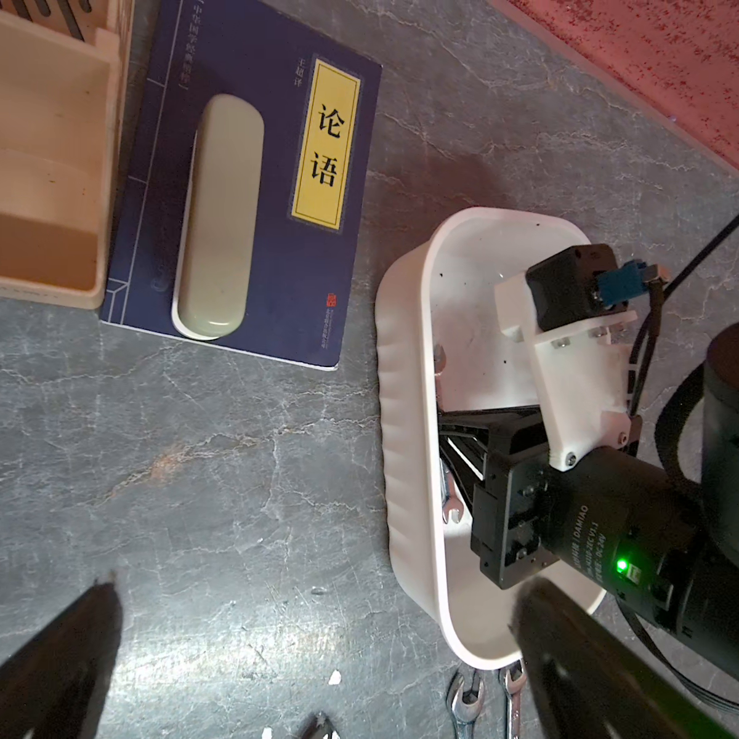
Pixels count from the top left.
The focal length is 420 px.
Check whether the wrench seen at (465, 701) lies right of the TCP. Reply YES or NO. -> YES
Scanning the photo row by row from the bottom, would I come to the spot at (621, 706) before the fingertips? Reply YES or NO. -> YES
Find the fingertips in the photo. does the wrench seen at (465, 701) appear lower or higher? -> lower
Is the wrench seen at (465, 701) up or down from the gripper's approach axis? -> down
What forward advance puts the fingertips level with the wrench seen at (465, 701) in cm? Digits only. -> 11
